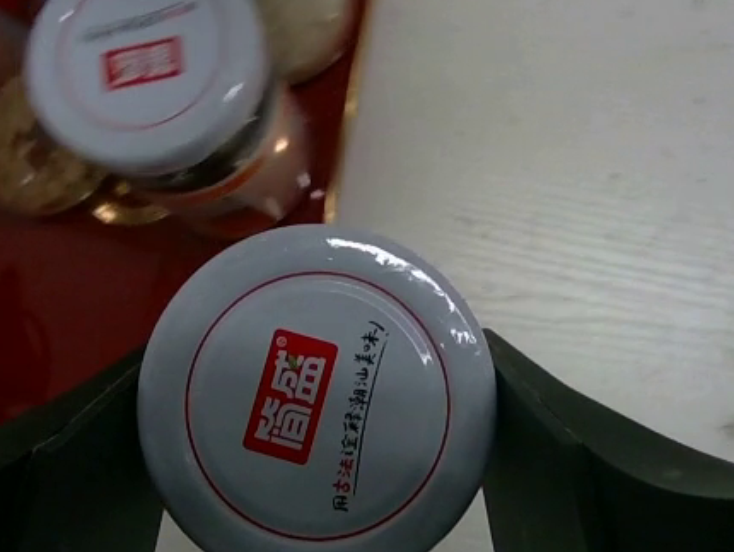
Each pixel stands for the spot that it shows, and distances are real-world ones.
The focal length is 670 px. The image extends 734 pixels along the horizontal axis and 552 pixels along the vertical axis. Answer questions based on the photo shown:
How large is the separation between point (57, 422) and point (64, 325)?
182 millimetres

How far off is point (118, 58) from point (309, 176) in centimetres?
9.4

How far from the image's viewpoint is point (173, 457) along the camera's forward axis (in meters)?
0.106

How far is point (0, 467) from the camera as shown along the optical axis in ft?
0.249

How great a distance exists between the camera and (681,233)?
24.8cm

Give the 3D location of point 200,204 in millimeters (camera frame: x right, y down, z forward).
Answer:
(-51, -22, 203)

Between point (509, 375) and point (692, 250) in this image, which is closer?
point (509, 375)

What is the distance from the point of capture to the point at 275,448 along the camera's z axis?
10.7cm

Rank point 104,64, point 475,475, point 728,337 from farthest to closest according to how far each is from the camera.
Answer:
point 728,337 > point 104,64 > point 475,475

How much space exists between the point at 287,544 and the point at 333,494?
0.035ft

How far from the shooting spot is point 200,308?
0.363 ft

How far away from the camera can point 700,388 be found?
0.239 meters

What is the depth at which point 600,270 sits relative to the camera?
0.813ft

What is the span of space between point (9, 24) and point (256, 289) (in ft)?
0.511

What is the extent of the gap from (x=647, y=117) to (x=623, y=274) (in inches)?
2.43

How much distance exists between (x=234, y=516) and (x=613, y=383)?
6.81 inches

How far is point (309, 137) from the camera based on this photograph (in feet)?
0.806

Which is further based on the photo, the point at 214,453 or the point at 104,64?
the point at 104,64

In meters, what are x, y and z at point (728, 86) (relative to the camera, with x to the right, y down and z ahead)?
(0.137, -0.072, 0.256)

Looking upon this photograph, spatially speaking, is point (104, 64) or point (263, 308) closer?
point (263, 308)

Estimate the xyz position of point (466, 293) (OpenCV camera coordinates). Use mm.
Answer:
(37, 6, 250)

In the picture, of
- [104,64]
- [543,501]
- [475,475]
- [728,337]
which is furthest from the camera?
[728,337]

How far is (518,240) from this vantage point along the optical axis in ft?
0.826
